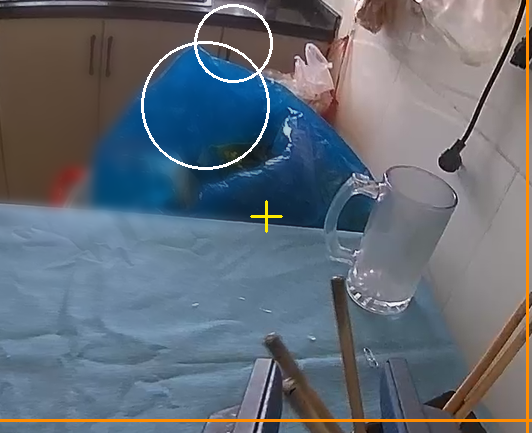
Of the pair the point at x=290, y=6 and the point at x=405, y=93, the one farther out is the point at x=290, y=6.
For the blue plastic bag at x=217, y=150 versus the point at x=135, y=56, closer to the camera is the blue plastic bag at x=217, y=150.
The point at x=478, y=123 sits 63.5cm from the camera.
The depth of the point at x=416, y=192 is 46.5cm.
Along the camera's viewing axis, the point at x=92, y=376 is 36.6cm out.
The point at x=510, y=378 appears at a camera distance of 51.1cm.
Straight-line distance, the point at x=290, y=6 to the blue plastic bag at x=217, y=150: 99.9cm.
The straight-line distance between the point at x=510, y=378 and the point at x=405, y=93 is 59.7cm.
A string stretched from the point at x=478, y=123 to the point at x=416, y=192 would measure 26.3cm.
